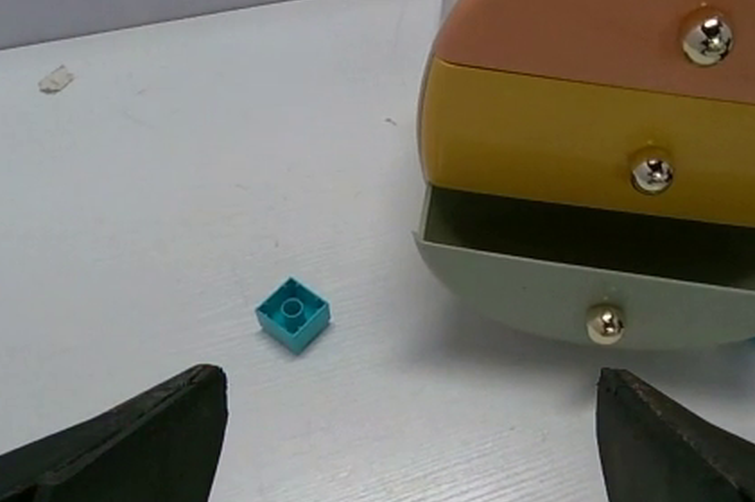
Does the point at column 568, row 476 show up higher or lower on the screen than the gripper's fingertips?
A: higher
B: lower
B: lower
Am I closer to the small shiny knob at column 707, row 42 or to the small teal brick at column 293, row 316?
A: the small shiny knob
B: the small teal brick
A: the small shiny knob
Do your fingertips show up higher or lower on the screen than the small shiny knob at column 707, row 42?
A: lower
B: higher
A: lower
